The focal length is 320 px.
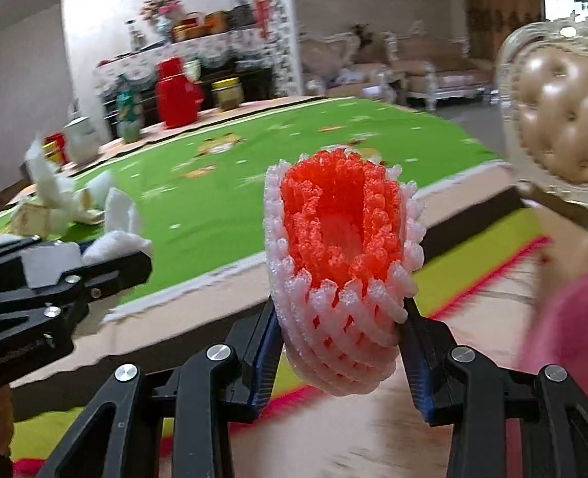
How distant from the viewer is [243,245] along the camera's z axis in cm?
32.6

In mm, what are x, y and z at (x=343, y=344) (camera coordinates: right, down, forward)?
(13, 30, 85)

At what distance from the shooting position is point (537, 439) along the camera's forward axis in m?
0.043

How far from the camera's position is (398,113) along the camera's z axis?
684 millimetres

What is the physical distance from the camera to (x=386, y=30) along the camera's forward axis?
3.441 metres

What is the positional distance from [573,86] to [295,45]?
2.207m

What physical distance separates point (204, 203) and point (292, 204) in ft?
1.133

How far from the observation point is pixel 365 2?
3156 millimetres

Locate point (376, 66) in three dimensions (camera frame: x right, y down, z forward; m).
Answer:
(0.872, -1.913, 3.040)

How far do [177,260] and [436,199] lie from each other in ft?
0.986

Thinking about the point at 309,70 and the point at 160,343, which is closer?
the point at 160,343

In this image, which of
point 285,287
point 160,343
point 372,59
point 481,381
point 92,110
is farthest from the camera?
point 372,59

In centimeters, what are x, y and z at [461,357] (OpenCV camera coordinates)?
(4.1, 3.1, 6.8)

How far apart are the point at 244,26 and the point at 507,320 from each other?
10.130 feet

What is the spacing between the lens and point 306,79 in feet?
8.715

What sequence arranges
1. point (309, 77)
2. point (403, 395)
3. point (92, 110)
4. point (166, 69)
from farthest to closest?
1. point (309, 77)
2. point (92, 110)
3. point (166, 69)
4. point (403, 395)

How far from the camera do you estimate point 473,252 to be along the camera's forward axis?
0.255 meters

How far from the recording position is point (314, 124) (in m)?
0.686

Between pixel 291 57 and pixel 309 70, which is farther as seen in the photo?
pixel 309 70

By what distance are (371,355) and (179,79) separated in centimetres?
105.6

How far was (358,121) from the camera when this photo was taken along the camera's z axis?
66.1 cm

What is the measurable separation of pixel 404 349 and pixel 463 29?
237.49 inches

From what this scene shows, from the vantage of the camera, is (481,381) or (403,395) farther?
(403,395)
